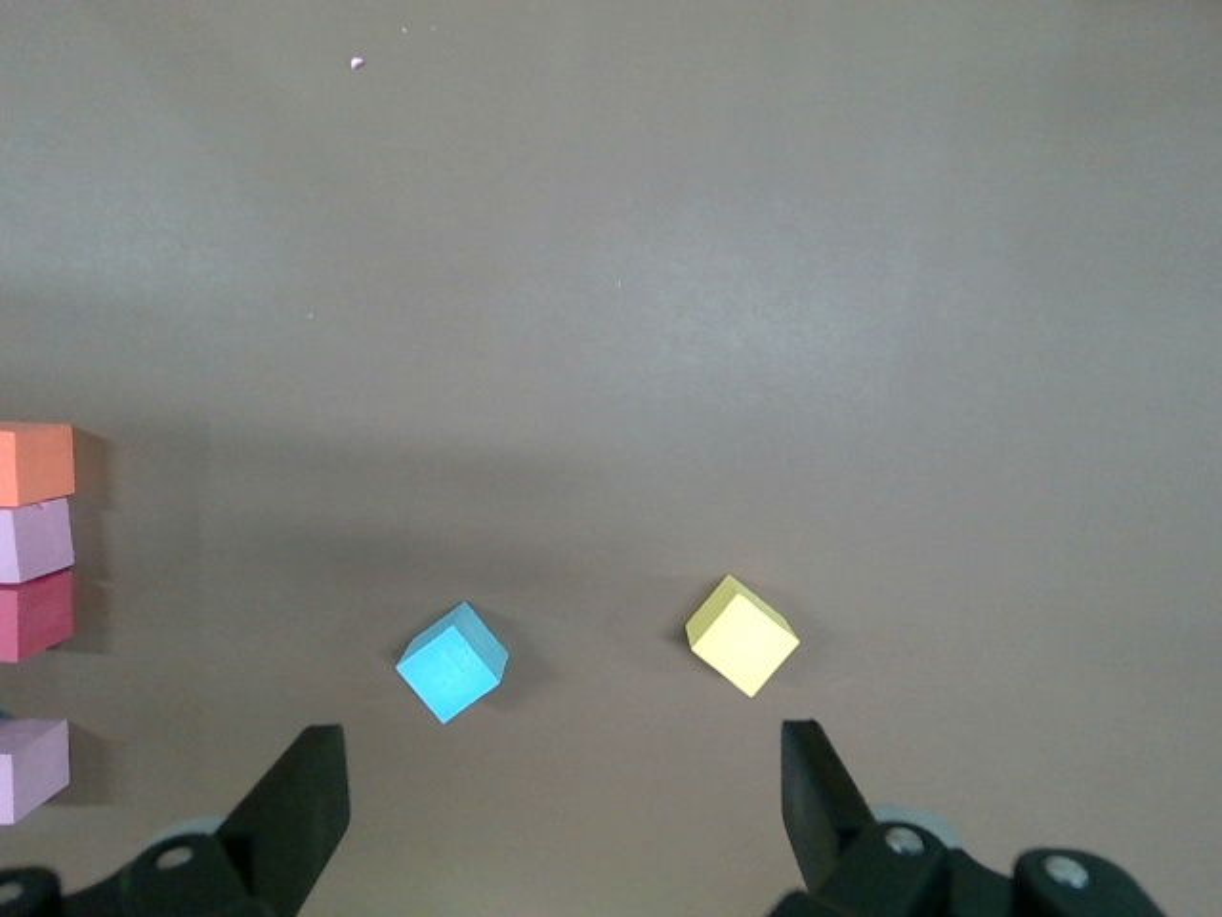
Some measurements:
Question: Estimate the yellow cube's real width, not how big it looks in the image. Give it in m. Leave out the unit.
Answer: 0.079

